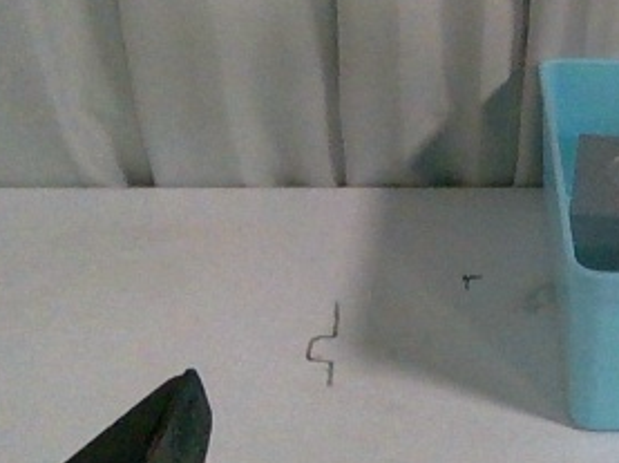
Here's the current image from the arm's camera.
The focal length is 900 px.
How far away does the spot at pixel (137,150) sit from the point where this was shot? Maybe 644 mm.
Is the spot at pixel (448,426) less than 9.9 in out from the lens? no
